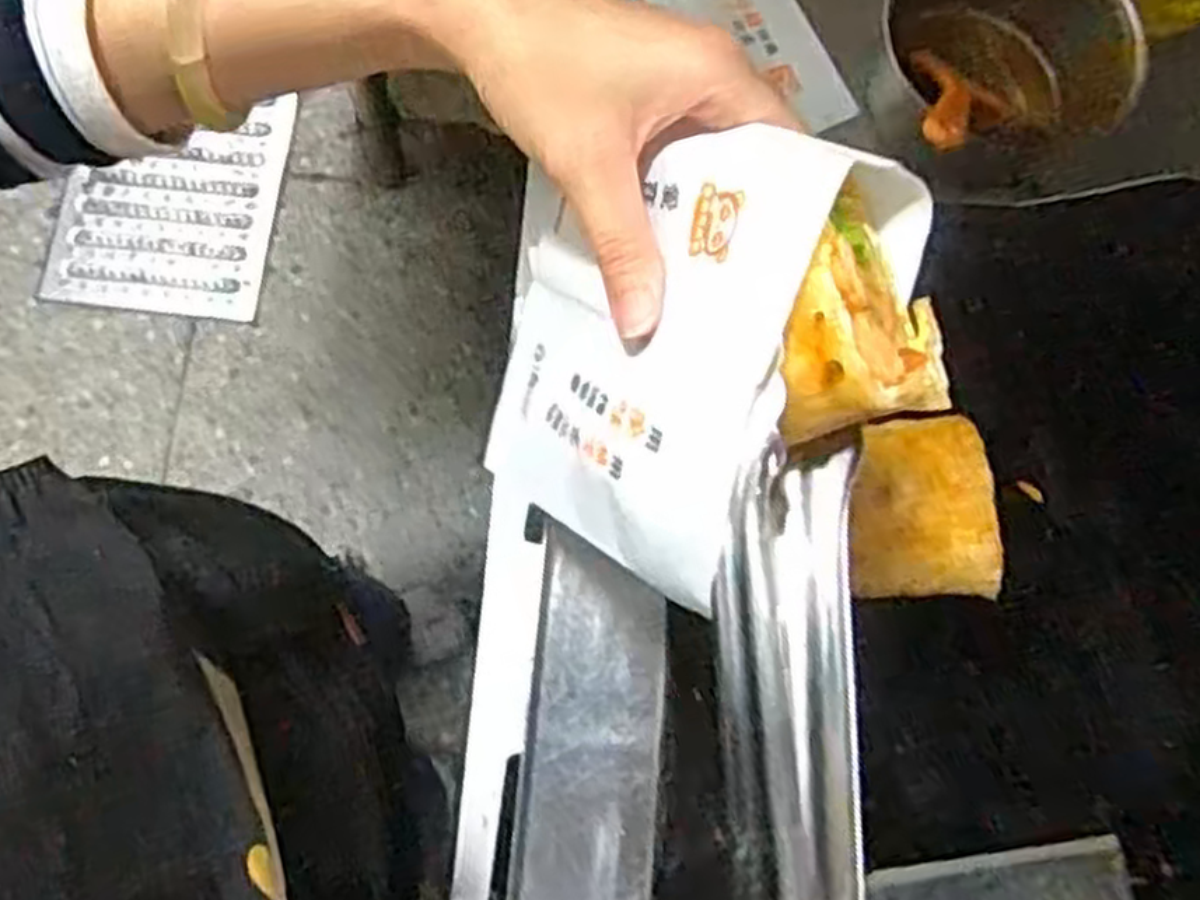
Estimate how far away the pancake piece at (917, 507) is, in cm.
46.6
